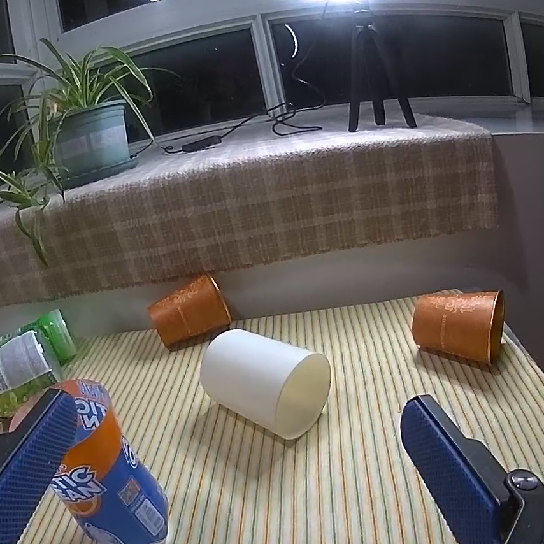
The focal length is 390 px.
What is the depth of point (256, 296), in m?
0.498
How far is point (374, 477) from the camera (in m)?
0.249
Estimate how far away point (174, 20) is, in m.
0.986
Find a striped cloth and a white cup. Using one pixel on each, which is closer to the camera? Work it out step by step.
Striped cloth: at (360, 536), depth ≈ 20.8 cm
White cup: at (264, 383), depth ≈ 28.3 cm
Compare the depths: 20.8 < 28.3
Closer: striped cloth
